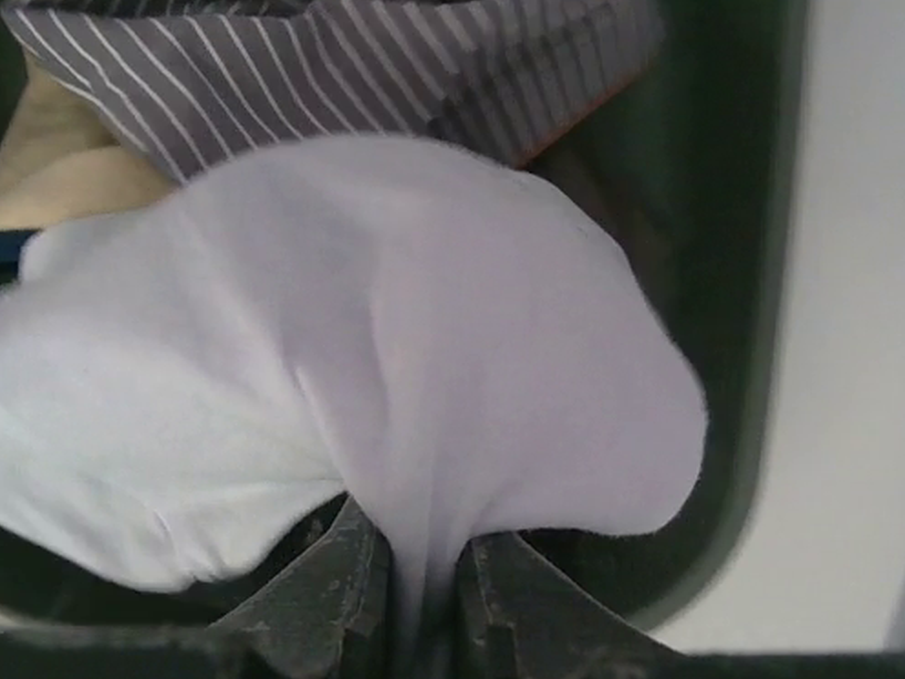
> To bring the striped cloth @ (x=230, y=53) to the middle of the view, should the image content be dragged right or left?
Right
> If someone blew on the striped cloth @ (x=230, y=53) from the side facing the middle of the photo, which way would it drift in the image, left or right?
Left
